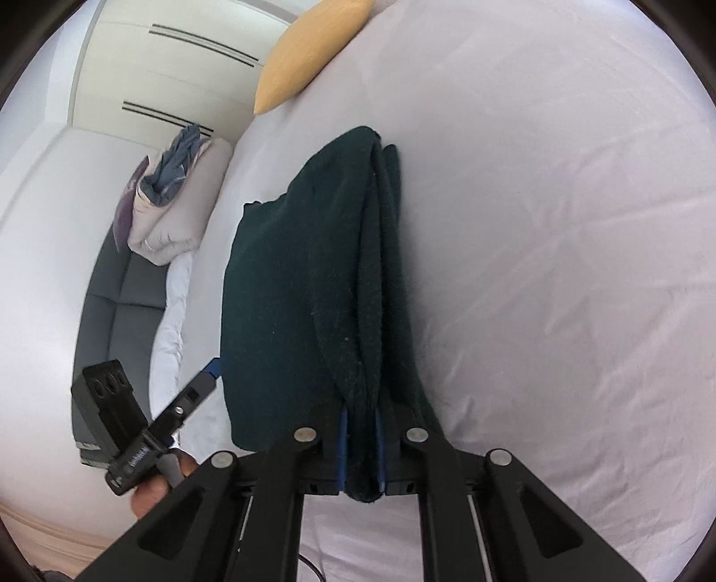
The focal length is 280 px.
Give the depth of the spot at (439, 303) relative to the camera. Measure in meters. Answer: Maybe 0.144 meters.
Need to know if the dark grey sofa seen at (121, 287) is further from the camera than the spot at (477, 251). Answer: Yep.
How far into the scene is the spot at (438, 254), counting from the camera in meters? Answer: Roughly 0.151 meters.
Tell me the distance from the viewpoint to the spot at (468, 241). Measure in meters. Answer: It's about 0.137 meters away.
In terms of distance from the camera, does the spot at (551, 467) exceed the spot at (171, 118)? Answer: Nope.
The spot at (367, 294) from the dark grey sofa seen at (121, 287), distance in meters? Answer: It comes to 1.812 meters.
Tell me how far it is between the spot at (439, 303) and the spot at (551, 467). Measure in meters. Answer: Straight line: 0.102 meters.
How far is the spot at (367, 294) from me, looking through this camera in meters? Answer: About 0.132 meters.
